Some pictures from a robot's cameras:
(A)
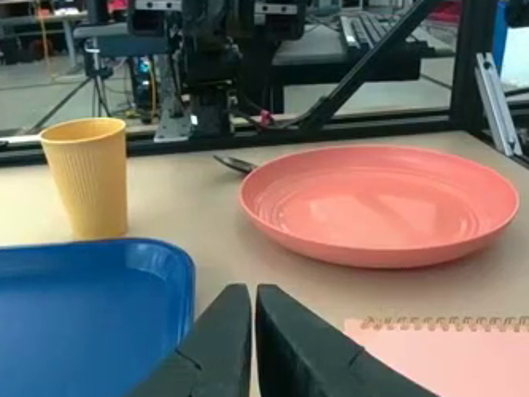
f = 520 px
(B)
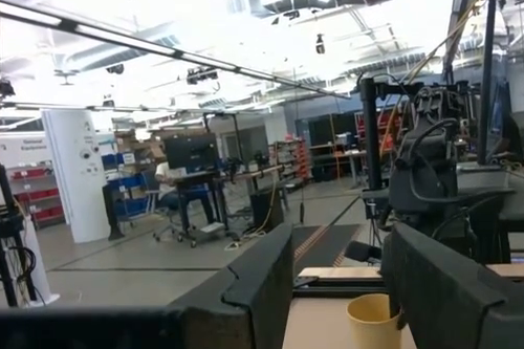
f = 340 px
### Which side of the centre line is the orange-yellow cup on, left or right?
Right

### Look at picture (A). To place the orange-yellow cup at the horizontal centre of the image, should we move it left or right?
Right

